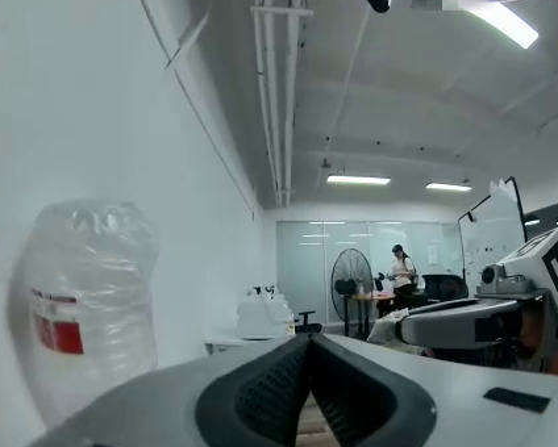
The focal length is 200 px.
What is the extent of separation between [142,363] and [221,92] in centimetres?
191.8

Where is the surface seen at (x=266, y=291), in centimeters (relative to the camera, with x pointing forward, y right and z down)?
(133.4, -9.3, 47.0)

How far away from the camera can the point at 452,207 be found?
4.104 metres

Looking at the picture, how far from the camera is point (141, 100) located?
2.167 feet

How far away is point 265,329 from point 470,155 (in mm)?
5224

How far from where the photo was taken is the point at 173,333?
2.818ft

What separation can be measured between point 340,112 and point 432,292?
286.1 centimetres

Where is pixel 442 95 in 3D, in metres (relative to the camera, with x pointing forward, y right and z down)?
(2.065, 2.321, -1.969)

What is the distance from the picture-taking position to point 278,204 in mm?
4253

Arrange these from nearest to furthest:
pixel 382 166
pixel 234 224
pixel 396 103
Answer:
pixel 234 224, pixel 396 103, pixel 382 166

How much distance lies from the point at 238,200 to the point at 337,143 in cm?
233.1

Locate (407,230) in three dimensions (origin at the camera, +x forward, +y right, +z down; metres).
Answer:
(4.064, 2.997, 0.139)

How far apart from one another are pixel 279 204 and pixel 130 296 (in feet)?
12.999

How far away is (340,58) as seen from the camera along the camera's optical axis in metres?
1.968

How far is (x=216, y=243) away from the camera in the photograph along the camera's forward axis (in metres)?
1.592

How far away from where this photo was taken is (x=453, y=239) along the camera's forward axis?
3908mm

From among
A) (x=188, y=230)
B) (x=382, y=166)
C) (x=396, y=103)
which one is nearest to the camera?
(x=188, y=230)

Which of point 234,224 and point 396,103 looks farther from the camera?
point 396,103

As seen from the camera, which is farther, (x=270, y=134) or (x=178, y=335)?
(x=270, y=134)

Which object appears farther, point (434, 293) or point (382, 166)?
point (382, 166)

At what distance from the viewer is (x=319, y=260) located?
4030mm

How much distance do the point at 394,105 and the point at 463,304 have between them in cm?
339.4

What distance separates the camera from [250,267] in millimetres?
2769
